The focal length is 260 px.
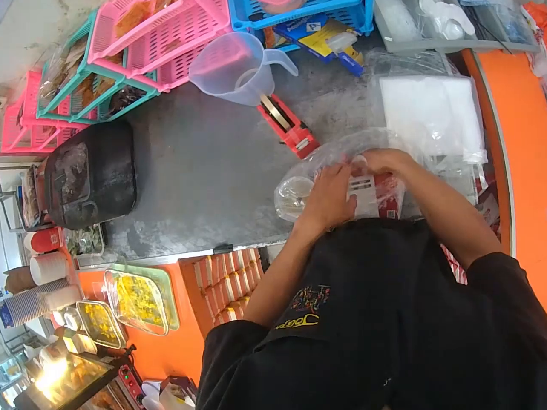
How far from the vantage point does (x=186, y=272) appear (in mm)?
780

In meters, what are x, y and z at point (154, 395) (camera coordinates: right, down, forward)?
(-0.553, 0.810, 0.830)

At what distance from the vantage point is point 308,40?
1.726 ft

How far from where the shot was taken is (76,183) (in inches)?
34.64

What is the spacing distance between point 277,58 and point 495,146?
0.603m

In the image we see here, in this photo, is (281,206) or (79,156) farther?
(79,156)

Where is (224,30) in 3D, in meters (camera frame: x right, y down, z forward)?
(-0.121, -0.391, 0.488)

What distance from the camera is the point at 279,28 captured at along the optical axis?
1.856 feet

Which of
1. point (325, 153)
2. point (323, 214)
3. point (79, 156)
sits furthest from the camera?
point (79, 156)

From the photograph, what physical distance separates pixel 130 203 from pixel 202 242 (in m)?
0.316

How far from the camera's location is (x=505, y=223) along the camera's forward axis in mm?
500

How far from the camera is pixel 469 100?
1.537 feet

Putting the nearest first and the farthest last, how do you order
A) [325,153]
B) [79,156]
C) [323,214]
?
[323,214]
[325,153]
[79,156]

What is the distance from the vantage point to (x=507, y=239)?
0.493 metres

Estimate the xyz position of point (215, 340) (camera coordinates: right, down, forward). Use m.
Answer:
(-0.094, 0.205, 0.358)

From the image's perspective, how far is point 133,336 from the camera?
0.888 m

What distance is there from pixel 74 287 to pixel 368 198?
132.8cm

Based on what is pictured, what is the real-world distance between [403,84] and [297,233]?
1.491 ft

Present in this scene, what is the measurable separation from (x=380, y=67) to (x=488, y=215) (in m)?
0.716

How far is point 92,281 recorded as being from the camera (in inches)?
35.62

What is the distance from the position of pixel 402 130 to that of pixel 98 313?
1.359m
